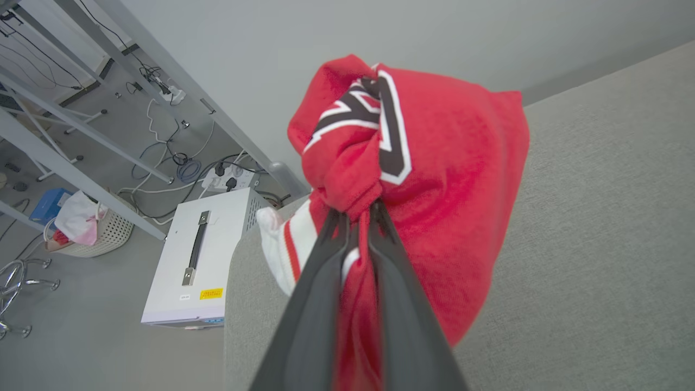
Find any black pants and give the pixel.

I can't find the black pants in this picture.

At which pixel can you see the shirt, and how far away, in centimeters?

x=451, y=217, 10 centimeters

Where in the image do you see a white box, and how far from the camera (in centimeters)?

x=201, y=256, 66 centimeters

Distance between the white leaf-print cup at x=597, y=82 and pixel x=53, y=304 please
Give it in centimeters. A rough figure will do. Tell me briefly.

I don't see the white leaf-print cup anywhere in the frame.

